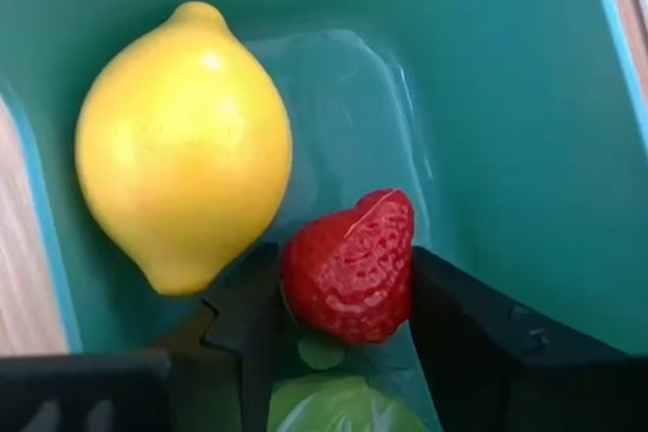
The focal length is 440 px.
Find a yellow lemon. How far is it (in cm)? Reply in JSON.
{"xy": [184, 143], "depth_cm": 7.5}
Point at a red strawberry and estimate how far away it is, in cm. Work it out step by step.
Position in the image: (350, 268)
Opposite edges: (343, 342), (348, 209)
Span in the image = √((348 - 343)² + (342 - 209)²) = 133 px
Actual span ≈ 2.9 cm
Depth = focal length · actual span / span in the image = 440 · 2.9 / 133 = 9.6 cm
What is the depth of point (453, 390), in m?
0.078
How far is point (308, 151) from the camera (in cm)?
11.7
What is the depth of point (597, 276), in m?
0.092
